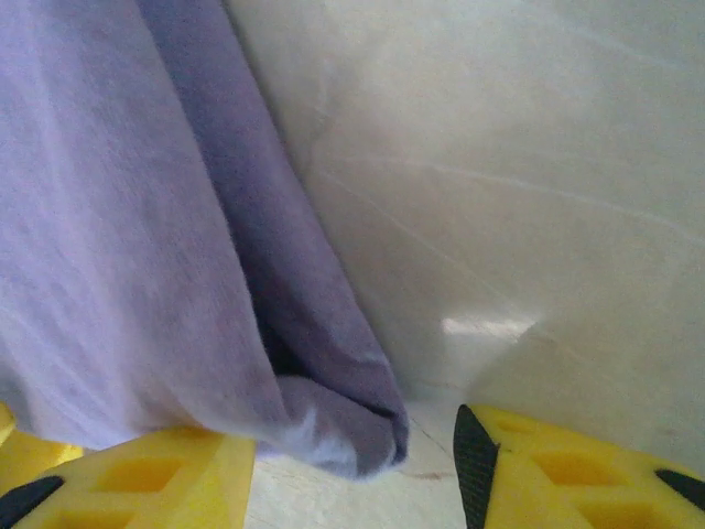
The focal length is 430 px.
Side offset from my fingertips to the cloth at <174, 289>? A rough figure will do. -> left by 3 cm
